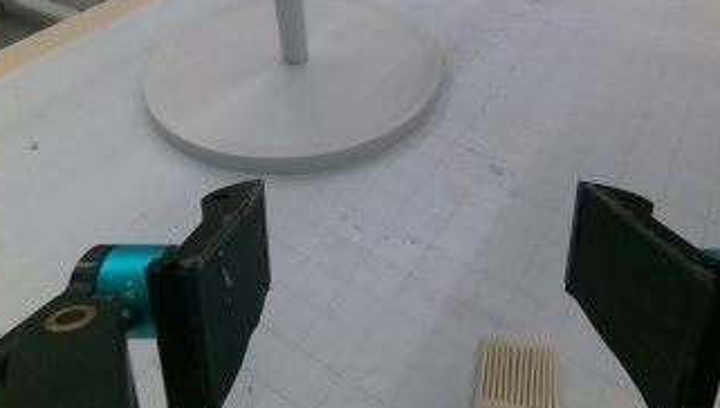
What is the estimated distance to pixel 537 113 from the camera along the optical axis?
318 millimetres

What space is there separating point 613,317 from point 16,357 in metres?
0.094

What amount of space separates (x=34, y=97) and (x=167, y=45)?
3.74 inches

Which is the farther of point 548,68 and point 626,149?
point 548,68

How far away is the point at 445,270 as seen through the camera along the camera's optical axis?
9.41 inches

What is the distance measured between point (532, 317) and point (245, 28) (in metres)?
0.295

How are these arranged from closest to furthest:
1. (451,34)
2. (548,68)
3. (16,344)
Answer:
1. (16,344)
2. (548,68)
3. (451,34)

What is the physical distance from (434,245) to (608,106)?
0.573 feet

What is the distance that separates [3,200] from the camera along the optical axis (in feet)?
0.898

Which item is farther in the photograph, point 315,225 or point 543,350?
point 315,225

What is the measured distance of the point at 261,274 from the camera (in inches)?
4.11

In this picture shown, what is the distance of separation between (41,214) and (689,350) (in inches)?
11.65

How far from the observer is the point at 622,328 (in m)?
0.087

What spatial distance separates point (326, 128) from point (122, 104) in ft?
0.482

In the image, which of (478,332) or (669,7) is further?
(669,7)

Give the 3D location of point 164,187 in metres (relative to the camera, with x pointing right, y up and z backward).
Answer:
(-0.111, 0.010, -0.279)

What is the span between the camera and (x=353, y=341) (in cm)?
21.5

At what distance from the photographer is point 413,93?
1.039 feet

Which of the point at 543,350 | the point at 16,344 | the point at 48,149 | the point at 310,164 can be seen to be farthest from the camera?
the point at 48,149

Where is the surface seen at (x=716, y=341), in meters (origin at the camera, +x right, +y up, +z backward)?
(0.051, -0.020, -0.069)

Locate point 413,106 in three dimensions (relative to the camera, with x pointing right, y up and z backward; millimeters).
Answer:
(34, 62, -307)

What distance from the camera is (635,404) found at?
0.640 ft

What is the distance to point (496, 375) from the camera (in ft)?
0.654
